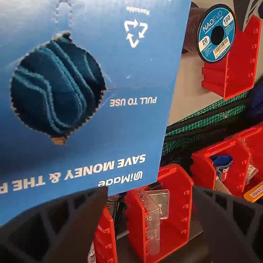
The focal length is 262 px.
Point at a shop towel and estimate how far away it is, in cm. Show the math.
Position in the image: (57, 92)
Opposite edges: (22, 121), (91, 54)
Span in the image = sqrt((91 - 22)**2 + (121 - 54)**2) = 96 px
Real span ~ 5.5 cm
Depth = focal length * real span / span in the image = 262 * 5.5 / 96 = 15.0 cm
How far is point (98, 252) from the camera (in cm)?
40.2
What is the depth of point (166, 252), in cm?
46.1
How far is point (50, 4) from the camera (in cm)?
12.9
